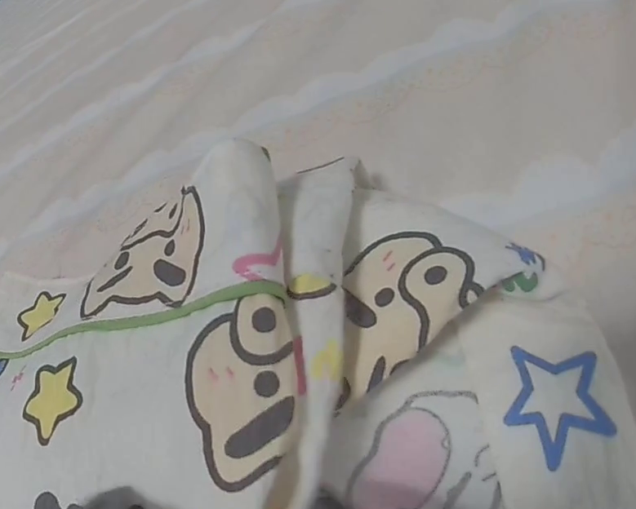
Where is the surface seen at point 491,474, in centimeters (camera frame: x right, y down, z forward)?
(4.0, 4.7, 8.7)

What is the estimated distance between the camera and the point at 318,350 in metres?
0.088

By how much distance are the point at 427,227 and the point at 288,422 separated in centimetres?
5.7

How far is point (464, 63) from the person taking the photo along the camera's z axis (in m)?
0.149

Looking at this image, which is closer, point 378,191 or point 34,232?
point 378,191

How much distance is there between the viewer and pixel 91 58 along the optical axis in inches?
10.84

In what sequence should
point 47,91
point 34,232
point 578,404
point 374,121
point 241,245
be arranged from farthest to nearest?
point 47,91 > point 34,232 > point 374,121 > point 241,245 > point 578,404

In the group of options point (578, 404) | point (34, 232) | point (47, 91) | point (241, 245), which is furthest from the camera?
point (47, 91)

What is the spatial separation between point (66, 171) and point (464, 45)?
20.4 cm

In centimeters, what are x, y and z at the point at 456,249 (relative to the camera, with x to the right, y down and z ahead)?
(3.2, -0.1, 9.8)

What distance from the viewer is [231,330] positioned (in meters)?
0.104

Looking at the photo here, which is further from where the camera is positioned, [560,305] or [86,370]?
[86,370]

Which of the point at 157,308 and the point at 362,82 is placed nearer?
the point at 157,308

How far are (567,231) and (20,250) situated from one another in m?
0.232

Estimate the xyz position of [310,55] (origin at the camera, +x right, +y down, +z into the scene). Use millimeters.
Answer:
(0, -87, 180)

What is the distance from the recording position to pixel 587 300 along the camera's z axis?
0.327ft

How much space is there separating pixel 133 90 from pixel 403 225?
191mm

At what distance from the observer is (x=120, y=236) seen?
0.533ft

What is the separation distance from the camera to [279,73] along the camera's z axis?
0.593ft

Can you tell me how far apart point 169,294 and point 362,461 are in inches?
2.85

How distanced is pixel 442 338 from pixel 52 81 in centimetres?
34.3

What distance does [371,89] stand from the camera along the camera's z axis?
0.157 m

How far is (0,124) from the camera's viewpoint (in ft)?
0.954
